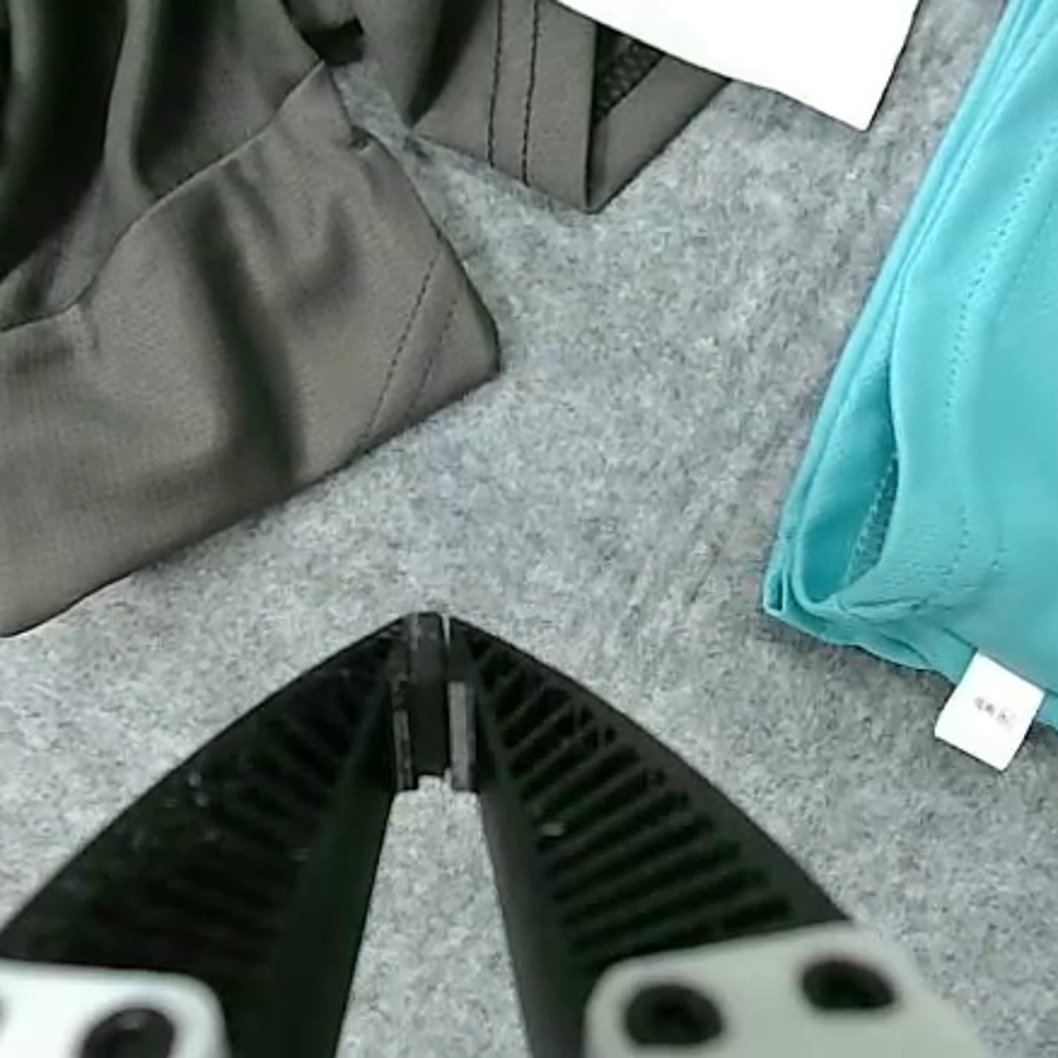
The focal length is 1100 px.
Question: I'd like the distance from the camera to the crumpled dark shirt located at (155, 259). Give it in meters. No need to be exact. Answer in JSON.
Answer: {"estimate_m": 0.18}

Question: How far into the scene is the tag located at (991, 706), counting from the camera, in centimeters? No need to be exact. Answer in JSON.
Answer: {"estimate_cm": 19}

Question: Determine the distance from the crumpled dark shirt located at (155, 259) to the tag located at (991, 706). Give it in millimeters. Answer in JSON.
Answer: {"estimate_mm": 157}

